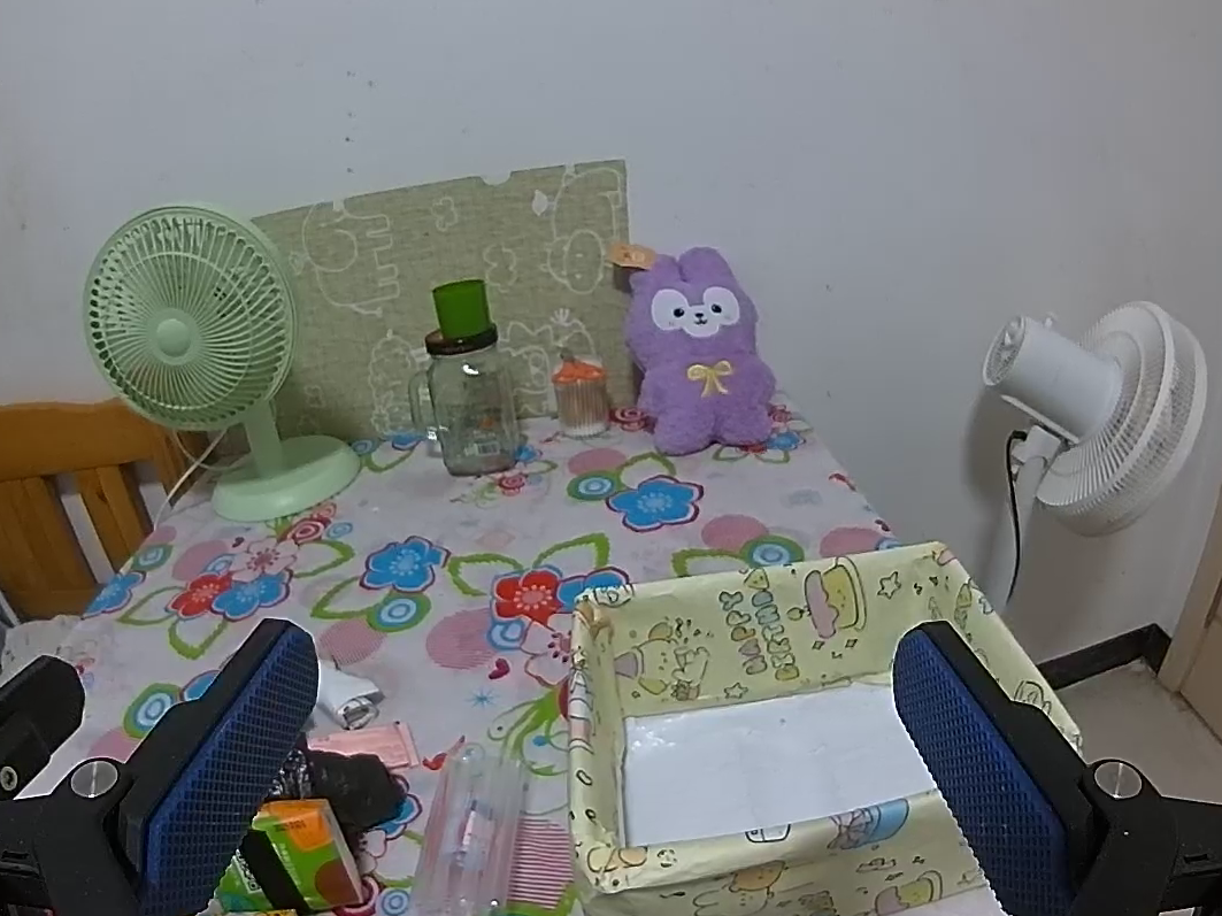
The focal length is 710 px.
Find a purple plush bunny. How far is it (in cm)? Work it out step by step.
Pixel: (689, 331)
Endpoints: (637, 362), (755, 340)
Apparent span = √((755 - 637)² + (362 - 340)²) = 120 px
Physical span ≈ 12.2 cm
Depth = focal length × physical span / apparent span = 710 × 12.2 / 120 = 72.2 cm
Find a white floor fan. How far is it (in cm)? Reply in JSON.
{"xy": [1111, 403], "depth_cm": 65.3}
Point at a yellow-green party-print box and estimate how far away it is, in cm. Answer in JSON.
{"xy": [797, 626], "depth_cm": 34.7}
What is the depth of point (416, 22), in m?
0.66
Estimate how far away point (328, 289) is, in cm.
76.4
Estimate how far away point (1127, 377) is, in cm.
64.3
